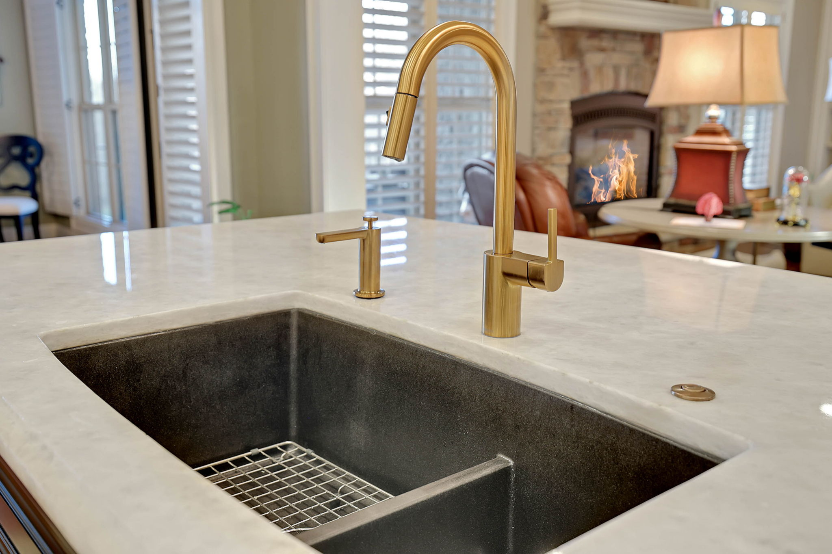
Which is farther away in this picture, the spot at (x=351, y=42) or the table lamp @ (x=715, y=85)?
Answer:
The spot at (x=351, y=42)
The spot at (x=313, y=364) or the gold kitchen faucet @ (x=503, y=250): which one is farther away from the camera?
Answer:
The spot at (x=313, y=364)
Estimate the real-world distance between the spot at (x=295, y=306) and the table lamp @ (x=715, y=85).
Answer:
2.39 m
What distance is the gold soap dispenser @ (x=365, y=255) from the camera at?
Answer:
1.55 m
